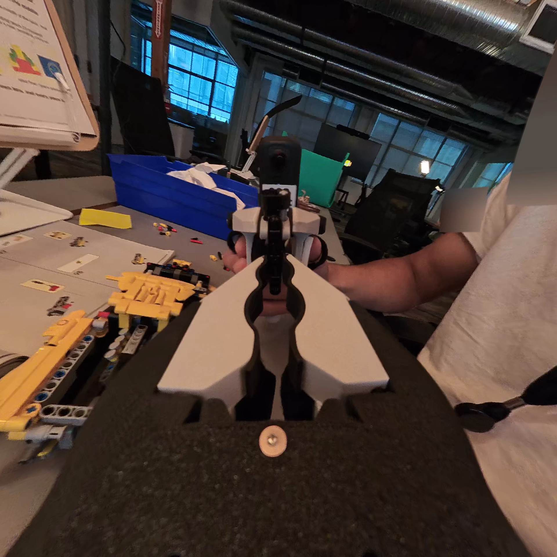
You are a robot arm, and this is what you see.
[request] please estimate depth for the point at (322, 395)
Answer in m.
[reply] approx. 0.069 m
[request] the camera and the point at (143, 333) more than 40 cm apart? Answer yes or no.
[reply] no
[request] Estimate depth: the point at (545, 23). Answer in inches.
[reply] approx. 91.9 in
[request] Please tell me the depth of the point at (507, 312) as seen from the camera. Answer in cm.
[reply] approx. 26.1 cm
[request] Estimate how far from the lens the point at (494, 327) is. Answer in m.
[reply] approx. 0.268 m
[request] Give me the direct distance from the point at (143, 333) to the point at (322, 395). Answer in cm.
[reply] approx. 18.4 cm
